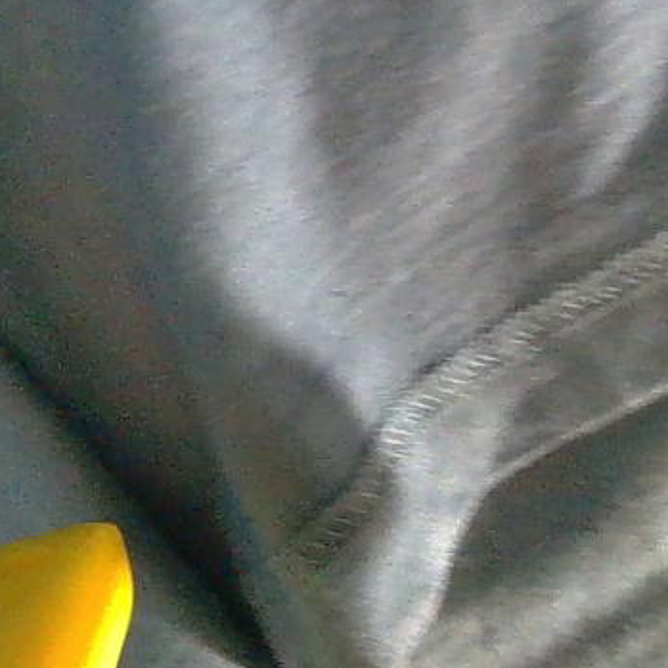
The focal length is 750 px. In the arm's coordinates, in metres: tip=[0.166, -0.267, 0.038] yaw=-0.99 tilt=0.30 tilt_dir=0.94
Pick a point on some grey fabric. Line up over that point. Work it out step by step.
Grey fabric: at (475, 222)
Where the gripper would land: (420, 487)
Offset right in the image ≈ 0.007 m
Offset up in the image ≈ 0.042 m
Image right, in the arm's axes = (cos(yaw), sin(yaw)) = (cos(-0.99), sin(-0.99)) = (0.549, -0.836)
Image up, in the arm's axes = (-sin(yaw), cos(yaw)) = (0.836, 0.549)
Move = offset right × image right + offset up × image up = 0.007 × (0.549, -0.836) + 0.042 × (0.836, 0.549) = (0.039, 0.017) m
Goal = tip + move = (0.166, -0.267) + (0.039, 0.017) = (0.205, -0.250) m
Distance to move = √(0.039² + 0.017²) = 0.043 m
Lined up to begin with (within 0.02 m)? 0.043 ≥ 0.02, so no
